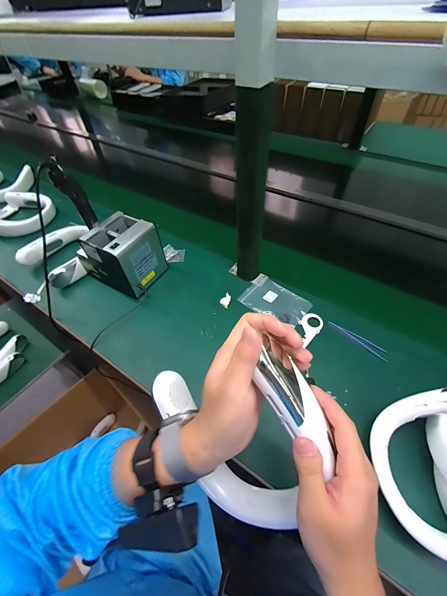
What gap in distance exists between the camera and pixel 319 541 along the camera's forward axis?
0.204 meters

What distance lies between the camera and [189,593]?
1.190 ft

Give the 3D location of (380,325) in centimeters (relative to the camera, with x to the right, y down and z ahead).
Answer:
(45.1, 8.0, 73.4)

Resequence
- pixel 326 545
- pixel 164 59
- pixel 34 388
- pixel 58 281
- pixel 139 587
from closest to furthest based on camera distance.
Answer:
pixel 326 545 < pixel 139 587 < pixel 164 59 < pixel 58 281 < pixel 34 388

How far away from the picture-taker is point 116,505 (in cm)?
25.6

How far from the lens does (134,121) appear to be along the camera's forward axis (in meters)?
1.961

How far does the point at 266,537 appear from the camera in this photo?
536mm

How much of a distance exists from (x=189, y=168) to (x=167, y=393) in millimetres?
2528

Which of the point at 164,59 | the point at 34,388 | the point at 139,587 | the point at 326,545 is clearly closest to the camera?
the point at 326,545

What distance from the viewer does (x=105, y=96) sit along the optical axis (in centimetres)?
188.2

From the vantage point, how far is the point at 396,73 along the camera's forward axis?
1.032 ft

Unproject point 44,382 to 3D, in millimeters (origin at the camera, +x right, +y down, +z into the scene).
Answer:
(-783, 369, 1118)

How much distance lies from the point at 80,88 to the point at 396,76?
2350 millimetres

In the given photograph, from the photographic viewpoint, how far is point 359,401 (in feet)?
1.518

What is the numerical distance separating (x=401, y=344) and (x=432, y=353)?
0.072 meters

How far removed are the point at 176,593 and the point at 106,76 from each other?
8.561ft

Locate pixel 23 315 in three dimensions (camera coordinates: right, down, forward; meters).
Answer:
(-0.786, 0.067, 1.003)

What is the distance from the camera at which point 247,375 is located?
211mm

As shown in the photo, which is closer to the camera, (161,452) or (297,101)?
(161,452)

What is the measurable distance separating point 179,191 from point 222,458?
2631 millimetres

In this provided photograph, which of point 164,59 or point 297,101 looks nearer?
point 164,59

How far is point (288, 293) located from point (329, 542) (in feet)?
1.568

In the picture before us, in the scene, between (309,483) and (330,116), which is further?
(330,116)
